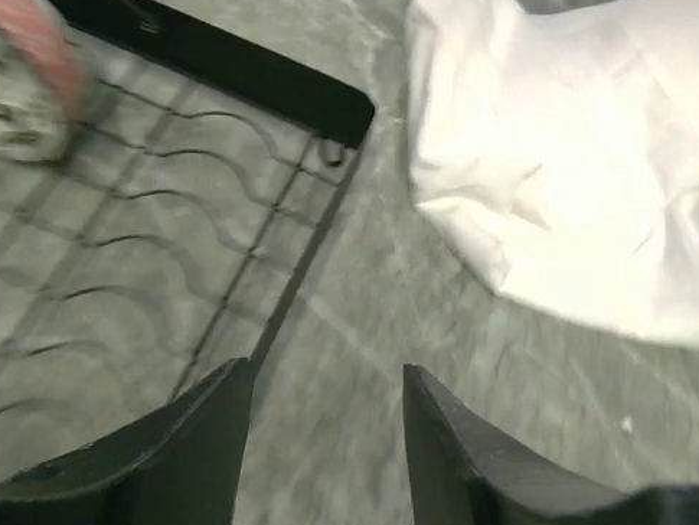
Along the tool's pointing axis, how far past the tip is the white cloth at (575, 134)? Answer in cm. 29.7 cm.
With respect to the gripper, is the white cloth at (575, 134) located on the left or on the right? Right.
